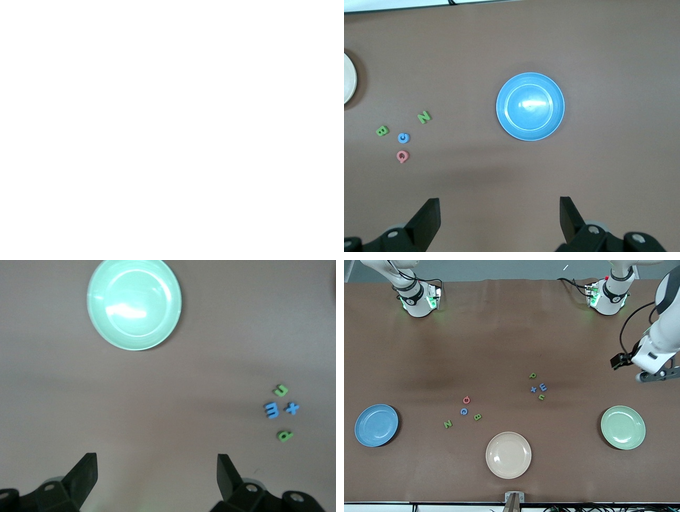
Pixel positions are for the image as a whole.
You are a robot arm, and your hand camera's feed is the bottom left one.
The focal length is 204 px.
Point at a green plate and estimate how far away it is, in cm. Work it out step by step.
Pixel: (134, 304)
Endpoints: (87, 305), (181, 305)
Size in the image = 181 − 87 = 94 px
Physical size ≈ 20.1 cm
Depth = focal length × physical size / size in the image = 204 × 20.1 / 94 = 43.6 cm
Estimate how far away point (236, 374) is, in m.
0.48
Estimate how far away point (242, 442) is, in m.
0.52
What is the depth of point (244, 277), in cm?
42.6
